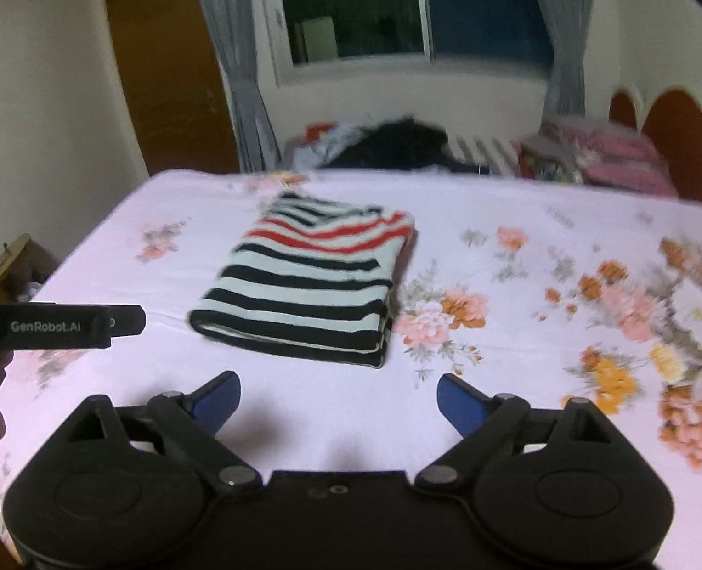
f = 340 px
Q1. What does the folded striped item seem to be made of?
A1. It seems to be made of a soft knitted fabric.

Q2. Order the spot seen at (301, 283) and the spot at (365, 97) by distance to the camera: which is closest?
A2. Going with the spot seen at (301, 283).

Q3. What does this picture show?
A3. It shows a gripper facing a folded striped garment on a flower-patterned bed in a bedroom.

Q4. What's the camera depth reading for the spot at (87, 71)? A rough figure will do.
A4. Roughly 1500 mm from the viewpoint.

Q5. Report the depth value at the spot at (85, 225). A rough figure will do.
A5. Its depth is about 1816 mm.

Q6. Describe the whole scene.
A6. A folded garment with black, white and red stripes lies on a pale pink floral sheet, with the black jaws of a gripper in front of it. Part of another black device marked GenRobot.AI shows at the left edge. Behind are a window with grey curtains, a brown door and some piles of fabric.

